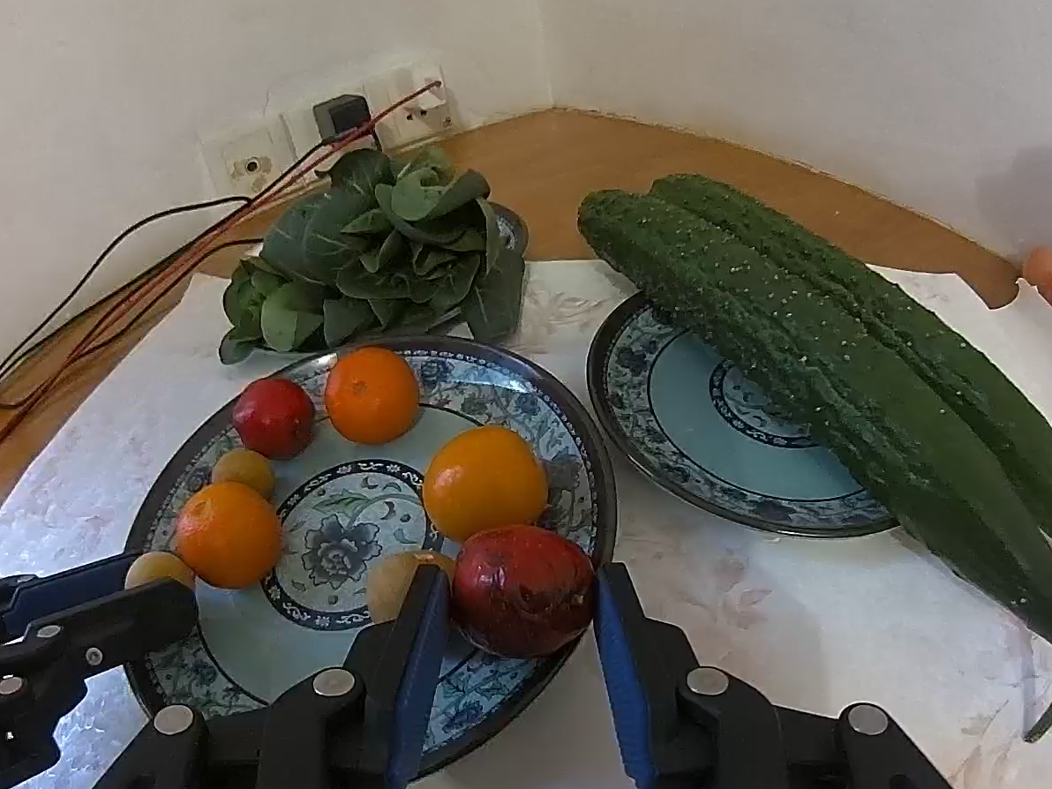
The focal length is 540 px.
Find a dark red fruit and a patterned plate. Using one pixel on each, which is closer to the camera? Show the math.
Dark red fruit: at (521, 597), depth ≈ 10.9 cm
Patterned plate: at (687, 418), depth ≈ 18.8 cm
Depths: 10.9 < 18.8
Closer to the camera: dark red fruit
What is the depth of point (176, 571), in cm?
13.6
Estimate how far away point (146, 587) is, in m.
0.118
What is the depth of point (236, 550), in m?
0.147
